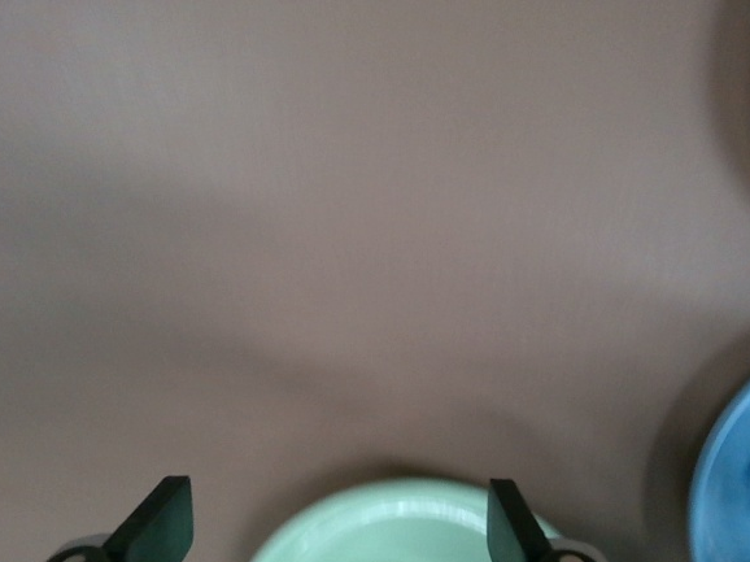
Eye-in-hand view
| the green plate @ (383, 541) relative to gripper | right by 1.7 cm / down by 6.9 cm / forward by 10.2 cm |
